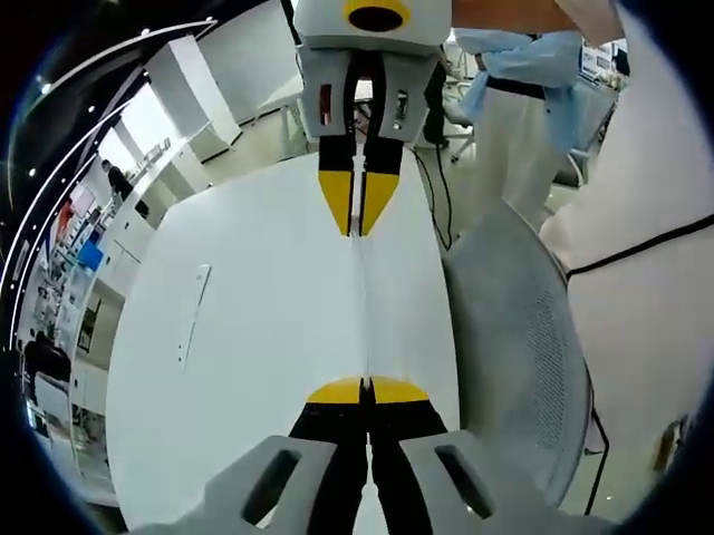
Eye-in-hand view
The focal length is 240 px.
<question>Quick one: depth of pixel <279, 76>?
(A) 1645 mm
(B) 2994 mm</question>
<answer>(B)</answer>
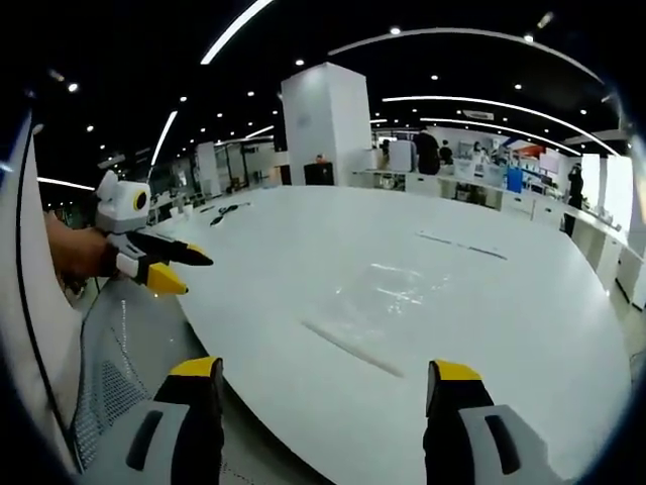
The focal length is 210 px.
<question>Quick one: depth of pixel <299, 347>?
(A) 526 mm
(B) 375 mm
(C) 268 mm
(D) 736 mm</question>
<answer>(C)</answer>
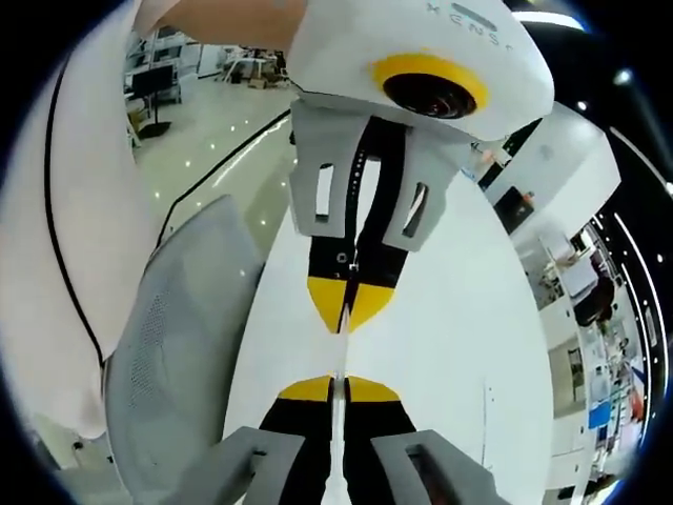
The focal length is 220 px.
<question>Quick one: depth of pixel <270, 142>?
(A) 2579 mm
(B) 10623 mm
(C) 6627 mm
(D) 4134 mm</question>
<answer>(A)</answer>
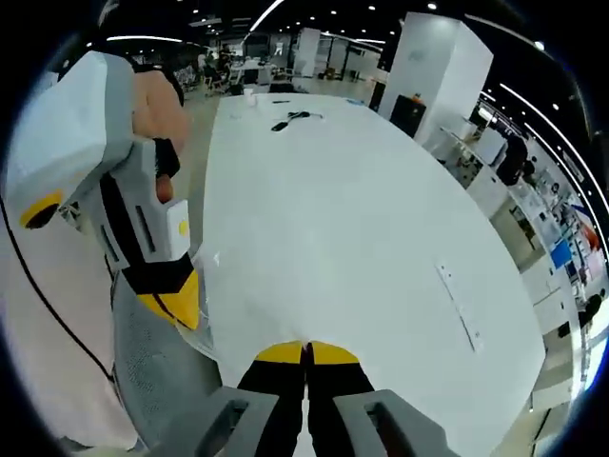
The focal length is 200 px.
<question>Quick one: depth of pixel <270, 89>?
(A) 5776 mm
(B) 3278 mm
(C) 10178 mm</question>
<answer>(B)</answer>
